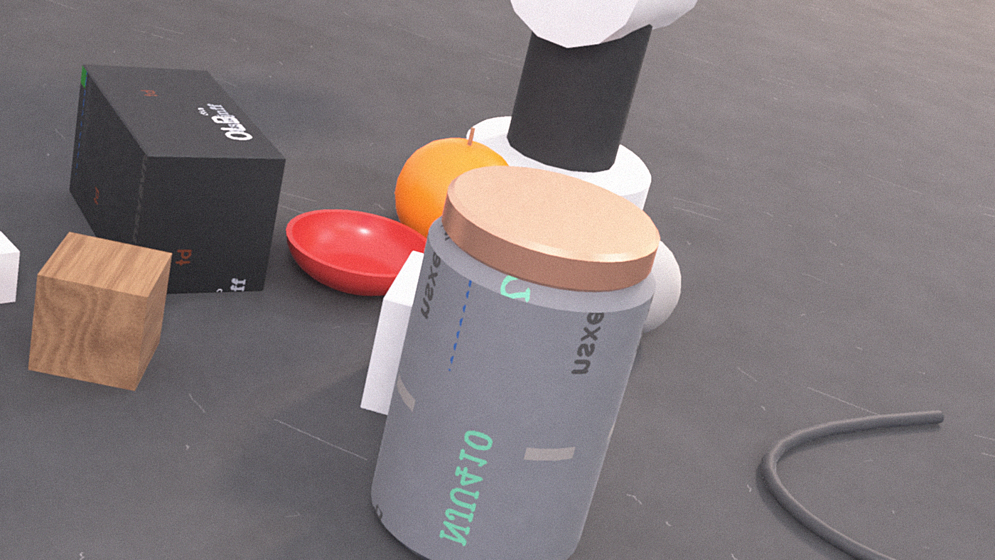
what is distance of the cube located at (x=99, y=310) to the camera Answer: Roughly 58.4 cm from the viewpoint.
How far away does the box located at (x=177, y=174) sit from the point where this was shot? Answer: The depth is 65.6 cm.
Give the depth of the bowl located at (x=352, y=249) relative to the camera. Answer: I'd estimate 76.7 cm.
camera to pixel (x=448, y=338) distance pls Answer: It's about 49.9 cm away.
Which one's further back, pixel (x=554, y=303) or pixel (x=105, y=146)? Answer: Pixel (x=105, y=146) lies farther out.
